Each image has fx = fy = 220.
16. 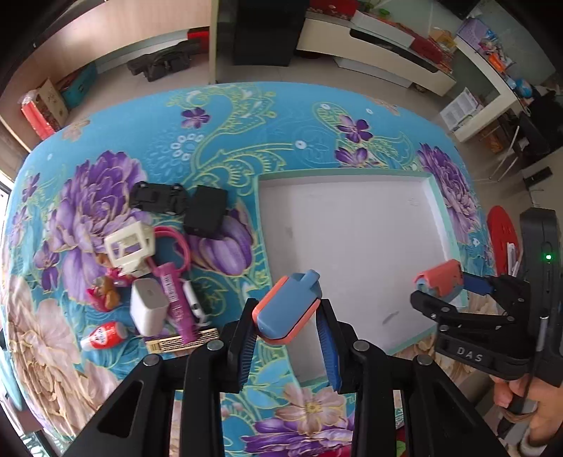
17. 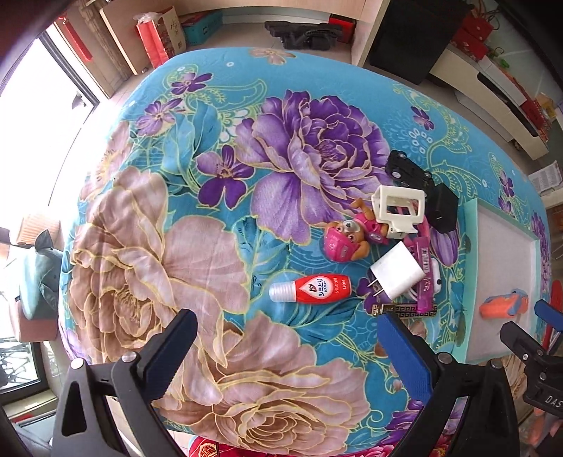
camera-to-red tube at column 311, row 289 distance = 191 mm
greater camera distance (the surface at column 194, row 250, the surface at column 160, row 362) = the surface at column 194, row 250
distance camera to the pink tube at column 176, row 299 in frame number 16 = 181 mm
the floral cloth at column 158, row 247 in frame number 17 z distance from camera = 202 mm
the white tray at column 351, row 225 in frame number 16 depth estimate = 264 mm
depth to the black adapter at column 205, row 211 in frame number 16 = 210 mm
